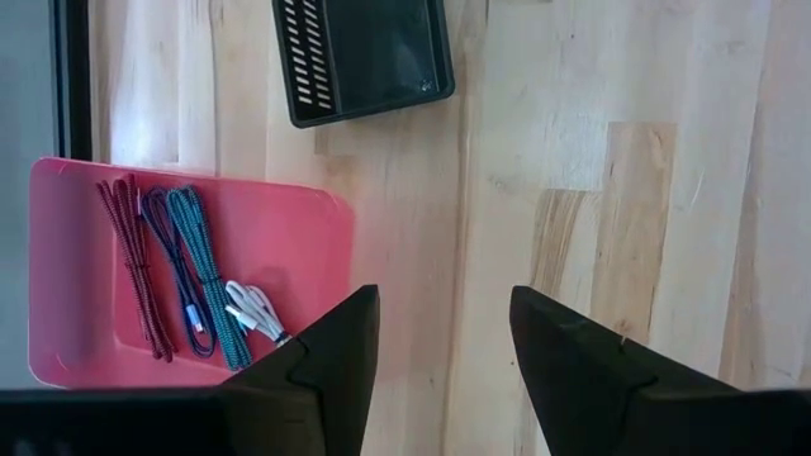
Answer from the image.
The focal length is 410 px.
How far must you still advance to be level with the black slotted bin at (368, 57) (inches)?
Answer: 9.6 inches
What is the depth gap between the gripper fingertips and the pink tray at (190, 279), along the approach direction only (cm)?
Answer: 22.4 centimeters
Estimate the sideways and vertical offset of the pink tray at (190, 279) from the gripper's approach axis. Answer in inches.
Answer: 8.0 inches to the left / 4.2 inches down
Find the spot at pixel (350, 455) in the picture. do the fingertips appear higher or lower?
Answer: Higher
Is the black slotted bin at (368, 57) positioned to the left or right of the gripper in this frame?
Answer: Left
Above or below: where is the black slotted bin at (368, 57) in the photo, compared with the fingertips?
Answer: Above
